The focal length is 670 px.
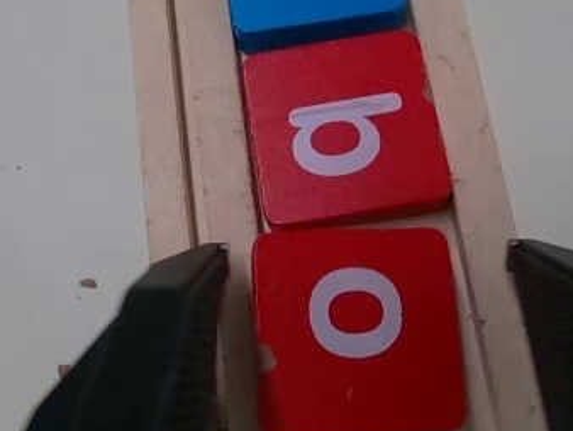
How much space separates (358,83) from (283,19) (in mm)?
17

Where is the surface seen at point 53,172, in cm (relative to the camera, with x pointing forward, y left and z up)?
(12.3, 4.2, 0.8)

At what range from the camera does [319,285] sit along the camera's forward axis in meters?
0.100

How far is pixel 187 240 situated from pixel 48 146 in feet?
0.112

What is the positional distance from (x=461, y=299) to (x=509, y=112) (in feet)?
0.119

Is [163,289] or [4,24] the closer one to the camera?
[163,289]

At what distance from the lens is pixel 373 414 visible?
3.78 inches

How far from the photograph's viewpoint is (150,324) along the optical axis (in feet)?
0.262

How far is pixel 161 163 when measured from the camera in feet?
0.381

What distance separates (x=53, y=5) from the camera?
5.11 inches

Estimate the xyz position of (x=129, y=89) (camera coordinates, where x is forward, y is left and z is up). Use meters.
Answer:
(0.125, 0.029, 0.024)

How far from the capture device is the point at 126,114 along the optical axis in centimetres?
12.4

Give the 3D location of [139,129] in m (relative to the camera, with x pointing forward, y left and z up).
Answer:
(0.118, 0.026, 0.015)

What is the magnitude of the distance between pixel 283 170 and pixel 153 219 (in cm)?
2.5

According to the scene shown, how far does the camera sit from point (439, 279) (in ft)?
0.326

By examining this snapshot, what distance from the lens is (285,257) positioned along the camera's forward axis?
10.1cm

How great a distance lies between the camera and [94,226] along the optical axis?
12.0cm

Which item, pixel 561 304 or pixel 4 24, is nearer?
pixel 561 304

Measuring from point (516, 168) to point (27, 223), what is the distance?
87 millimetres
